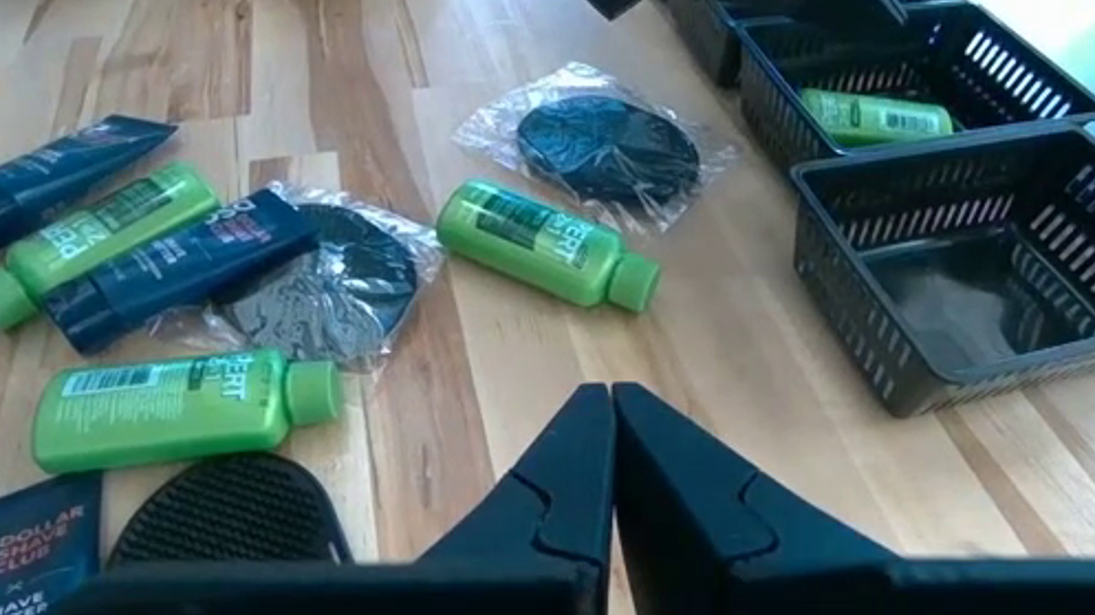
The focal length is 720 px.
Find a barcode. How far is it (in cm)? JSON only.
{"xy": [93, 382], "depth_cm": 24.6}
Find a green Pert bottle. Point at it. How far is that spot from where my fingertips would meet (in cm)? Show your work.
Where the fingertips would meet: at (622, 406), depth ≈ 10.9 cm
Green Pert bottle: at (172, 408), depth ≈ 24.3 cm
Forward = object depth − fingertip depth = 24.3 − 10.9 = 13.4 cm
Right of the fingertips ≈ -14.0 cm
Down from the fingertips ≈ 2.4 cm
Straight-line distance = √(forward² + right² + down²) = √(13.4² + (-14.0)² + 2.4²) = 19.5 cm
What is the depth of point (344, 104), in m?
0.399
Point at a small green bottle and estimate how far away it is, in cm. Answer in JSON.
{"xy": [862, 120], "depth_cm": 37.8}
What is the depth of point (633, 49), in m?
0.454
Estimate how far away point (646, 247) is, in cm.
34.1
